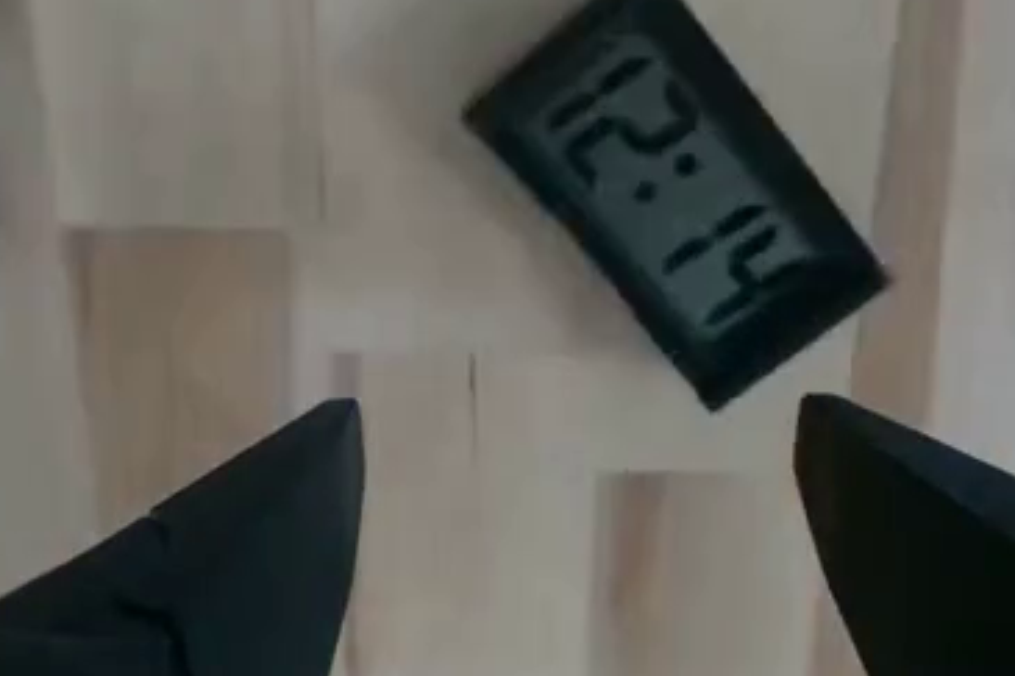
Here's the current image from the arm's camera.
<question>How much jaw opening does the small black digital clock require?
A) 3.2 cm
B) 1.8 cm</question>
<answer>A</answer>
